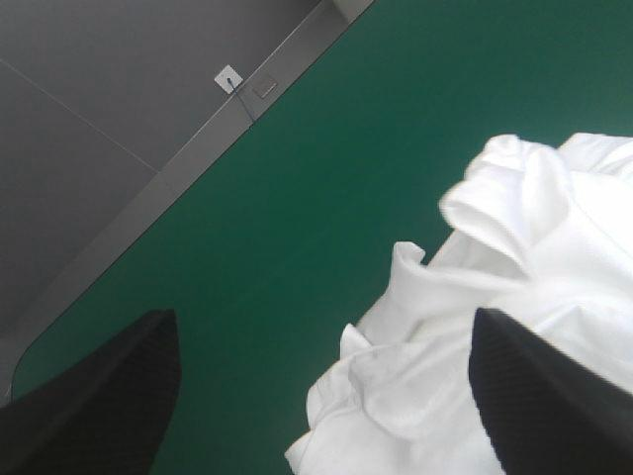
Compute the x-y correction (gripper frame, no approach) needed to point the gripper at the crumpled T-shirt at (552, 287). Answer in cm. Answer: right by 12, down by 5
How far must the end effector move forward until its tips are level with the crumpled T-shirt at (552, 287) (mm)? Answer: 119
